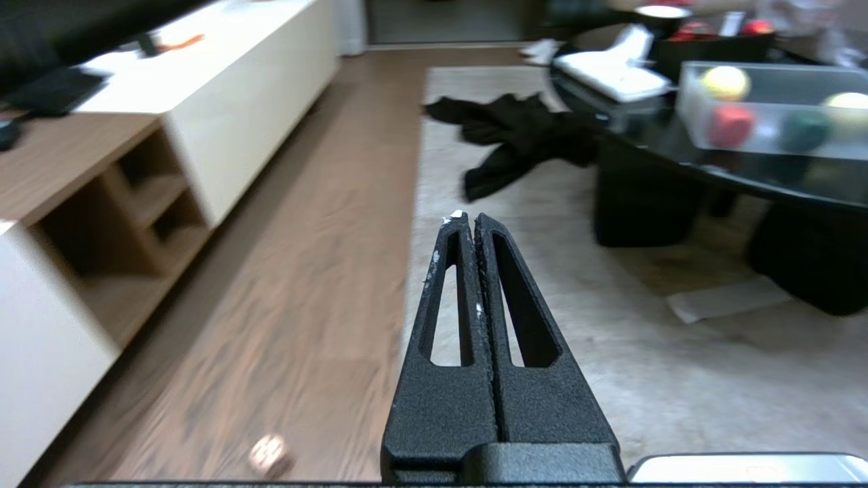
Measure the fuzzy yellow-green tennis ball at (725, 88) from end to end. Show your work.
Real size ≈ 5.3 cm
Edge pixels: (725, 66), (725, 101)
Apparent size = 101 - 66 = 35 px
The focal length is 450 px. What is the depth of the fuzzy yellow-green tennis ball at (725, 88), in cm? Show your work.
Distance from the camera = focal length · real size / apparent size = 450 · 5.3 / 35 = 68.1 cm
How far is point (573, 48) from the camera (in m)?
1.011
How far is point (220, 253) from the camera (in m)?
1.161
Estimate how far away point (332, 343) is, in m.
0.936
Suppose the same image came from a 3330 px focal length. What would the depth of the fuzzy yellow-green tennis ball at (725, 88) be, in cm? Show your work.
Distance from the camera = focal length · real size / apparent size = 3330 · 5.3 / 35 = 504.3 cm
